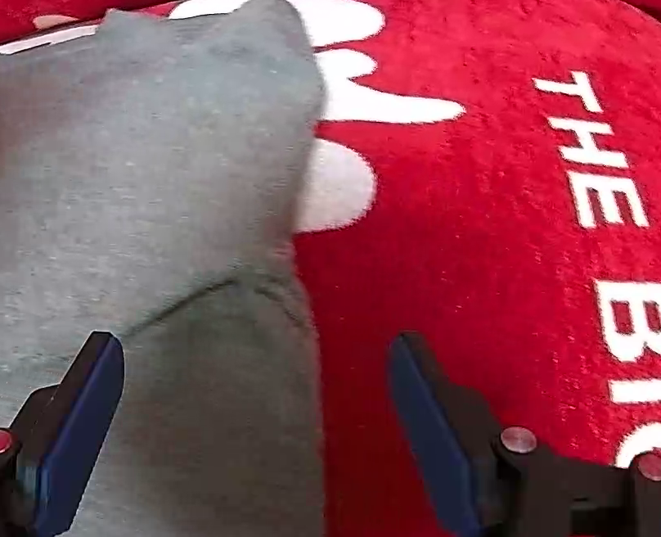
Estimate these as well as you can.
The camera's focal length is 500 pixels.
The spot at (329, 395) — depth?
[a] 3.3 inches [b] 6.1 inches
[b] 6.1 inches

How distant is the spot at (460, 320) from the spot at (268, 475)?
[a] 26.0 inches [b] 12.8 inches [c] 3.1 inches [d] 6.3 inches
[c] 3.1 inches

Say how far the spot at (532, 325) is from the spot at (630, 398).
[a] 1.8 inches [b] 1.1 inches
[a] 1.8 inches

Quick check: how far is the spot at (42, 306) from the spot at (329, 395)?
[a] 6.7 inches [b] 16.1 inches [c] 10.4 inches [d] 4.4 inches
[d] 4.4 inches

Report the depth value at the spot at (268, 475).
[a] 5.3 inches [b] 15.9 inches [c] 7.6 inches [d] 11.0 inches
[a] 5.3 inches

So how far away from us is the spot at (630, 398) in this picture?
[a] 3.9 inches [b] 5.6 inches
[b] 5.6 inches

